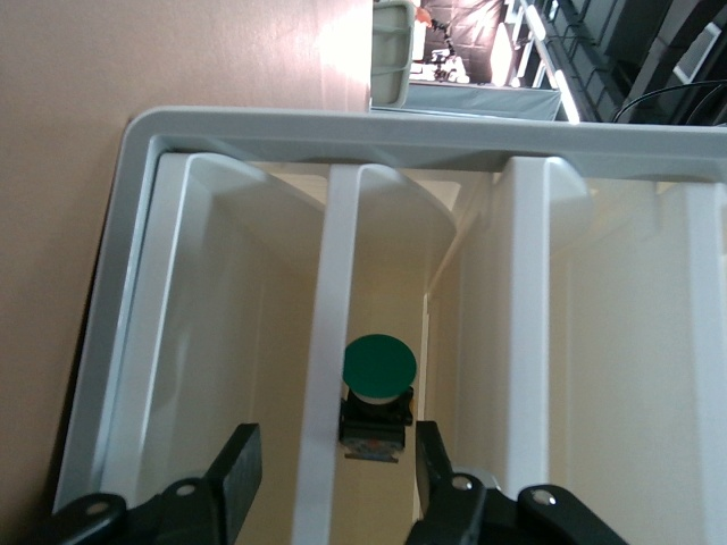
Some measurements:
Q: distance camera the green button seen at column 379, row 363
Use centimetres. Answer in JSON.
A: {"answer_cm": 21.3}
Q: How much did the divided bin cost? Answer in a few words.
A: Can't tell from the photo.
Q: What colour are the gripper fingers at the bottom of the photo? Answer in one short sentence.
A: The gripper fingers are black.
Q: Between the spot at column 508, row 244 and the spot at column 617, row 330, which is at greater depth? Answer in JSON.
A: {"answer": "spot at column 617, row 330"}
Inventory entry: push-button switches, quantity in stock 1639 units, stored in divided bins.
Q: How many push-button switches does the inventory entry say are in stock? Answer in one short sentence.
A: The entry says 1639 units are in stock.
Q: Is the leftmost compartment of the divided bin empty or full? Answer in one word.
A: Empty
